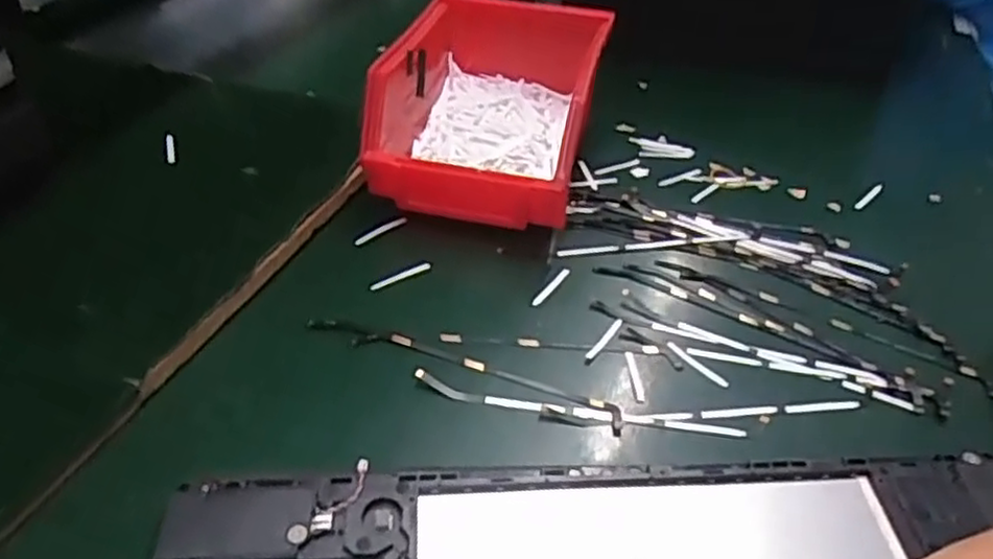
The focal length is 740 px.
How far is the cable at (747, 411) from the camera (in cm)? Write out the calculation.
Opposite edges: (652, 418), (860, 404)
Real size ≈ 8.4 cm
Apparent size = √((860 - 652)² + (418 - 404)²) = 208 px
Distance = focal length × real size / apparent size = 740 × 8.4 / 208 = 29.9 cm
